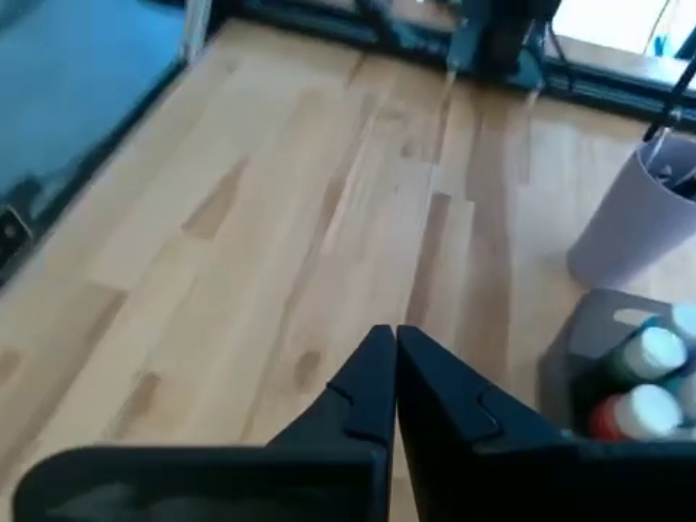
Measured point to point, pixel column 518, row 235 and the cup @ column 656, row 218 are 5 inches apart.
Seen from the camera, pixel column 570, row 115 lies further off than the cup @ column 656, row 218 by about 9 inches.
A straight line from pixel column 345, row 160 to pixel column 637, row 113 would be 15 inches long.
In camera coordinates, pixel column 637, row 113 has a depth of 23 inches.
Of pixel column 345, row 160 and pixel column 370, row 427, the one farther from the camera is pixel column 345, row 160.
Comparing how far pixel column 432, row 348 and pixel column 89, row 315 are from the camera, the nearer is pixel column 432, row 348.
